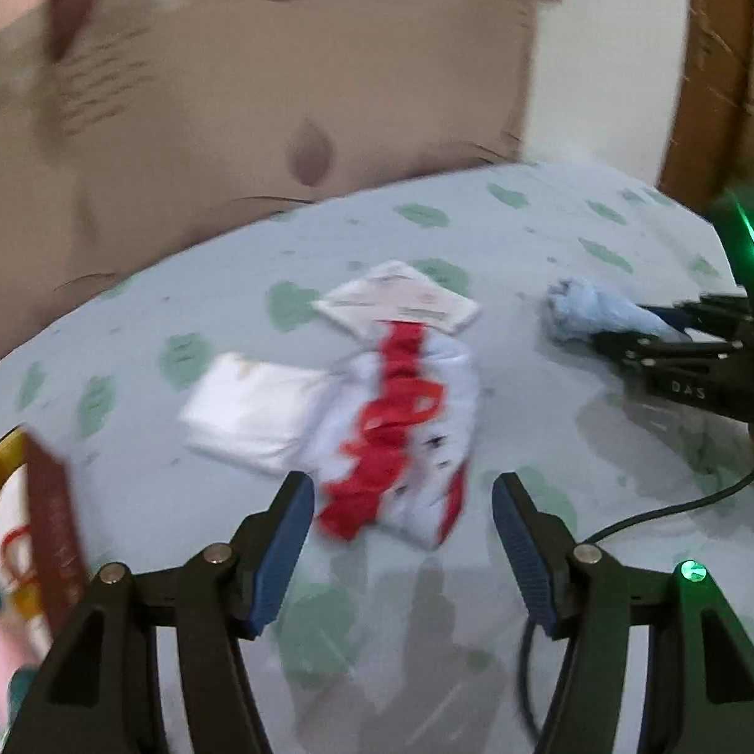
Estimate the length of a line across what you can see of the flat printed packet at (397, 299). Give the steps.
Actual size ≈ 10.9 cm
Opposite edges: (314, 309), (456, 293)
Size in the image = √((456 - 314)² + (309 - 293)²) = 143 px
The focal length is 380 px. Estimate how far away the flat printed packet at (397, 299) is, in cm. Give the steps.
Distance from the camera = focal length · actual size / size in the image = 380 · 10.9 / 143 = 29.0 cm
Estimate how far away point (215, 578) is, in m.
0.065
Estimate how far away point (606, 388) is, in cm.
22.4
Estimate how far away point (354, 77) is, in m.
0.317
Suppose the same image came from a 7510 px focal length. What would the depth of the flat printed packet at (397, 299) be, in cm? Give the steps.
Distance from the camera = focal length · actual size / size in the image = 7510 · 10.9 / 143 = 572.4 cm
